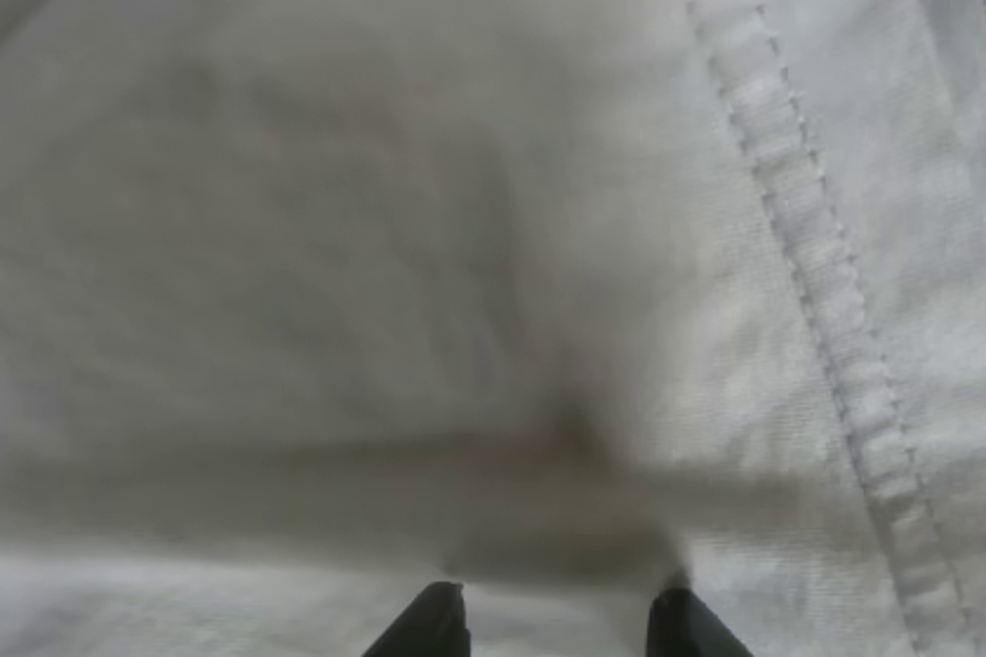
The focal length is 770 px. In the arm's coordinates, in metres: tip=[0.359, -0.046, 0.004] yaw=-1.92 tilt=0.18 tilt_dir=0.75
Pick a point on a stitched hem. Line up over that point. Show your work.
Stitched hem: pixel (822, 276)
Going straight down, the gripper lands at: (567, 570)
Error right in the picture ≈ 0.028 m
Error up in the picture ≈ 0.042 m
Picture right, in the arm's axes = (cos(yaw), sin(yaw)) = (cos(-1.92), sin(-1.92)) = (-0.342, -0.940)
Picture up, in the arm's axes = (-sin(yaw), cos(yaw)) = (0.940, -0.342)
Move = error right · picture right + error up · picture up = 0.028 · (-0.342, -0.940) + 0.042 · (0.940, -0.342) = (0.030, -0.041) m
Goal = tip + move = (0.359, -0.046) + (0.030, -0.041) = (0.389, -0.087) m
Length of the move = √(0.030² + (-0.041)²) = 0.051 m
Lined up before moving (within 0.02 m)? 0.051 ≥ 0.02, so no
